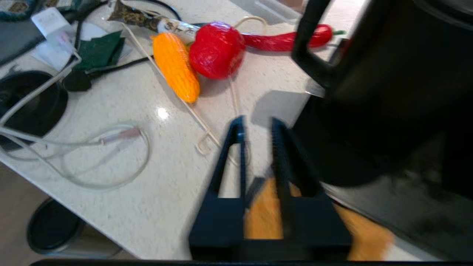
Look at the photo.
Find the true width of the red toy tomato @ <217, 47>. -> 2.6 in
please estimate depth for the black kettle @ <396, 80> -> 8.5 in
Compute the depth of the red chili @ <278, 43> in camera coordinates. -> 14.7 in
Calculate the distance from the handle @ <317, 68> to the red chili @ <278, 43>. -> 4.4 in
